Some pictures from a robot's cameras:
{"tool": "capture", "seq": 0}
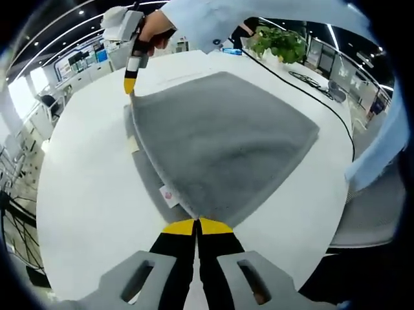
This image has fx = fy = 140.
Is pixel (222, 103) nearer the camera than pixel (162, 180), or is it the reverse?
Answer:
Pixel (162, 180).
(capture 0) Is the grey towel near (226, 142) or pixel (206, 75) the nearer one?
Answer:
The grey towel near (226, 142).
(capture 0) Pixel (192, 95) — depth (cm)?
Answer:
30.5 centimetres.
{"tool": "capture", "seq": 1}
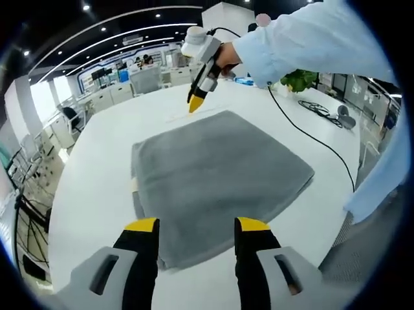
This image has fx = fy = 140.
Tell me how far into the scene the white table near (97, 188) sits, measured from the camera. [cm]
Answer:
25.5 centimetres.
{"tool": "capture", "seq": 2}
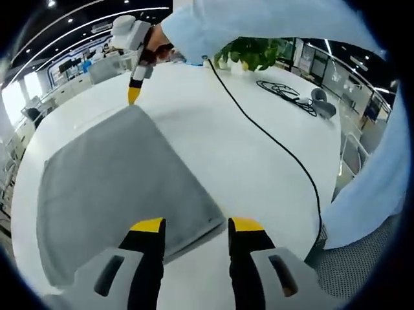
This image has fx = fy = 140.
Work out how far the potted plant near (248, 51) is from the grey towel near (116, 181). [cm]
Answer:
66.3 centimetres.
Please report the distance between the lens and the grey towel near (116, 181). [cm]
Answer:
18.5 centimetres.
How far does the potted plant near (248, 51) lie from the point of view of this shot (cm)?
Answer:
44.9 centimetres.
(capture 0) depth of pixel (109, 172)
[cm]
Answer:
17.8 centimetres.
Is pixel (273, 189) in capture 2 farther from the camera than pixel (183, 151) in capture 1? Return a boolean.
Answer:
False
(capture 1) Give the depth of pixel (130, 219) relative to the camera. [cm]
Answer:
20.2 centimetres.
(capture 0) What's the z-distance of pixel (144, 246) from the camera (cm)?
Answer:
11.8 centimetres.
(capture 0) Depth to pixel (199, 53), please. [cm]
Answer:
74.1 centimetres.
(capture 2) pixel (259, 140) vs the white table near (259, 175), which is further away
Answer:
Pixel (259, 140).
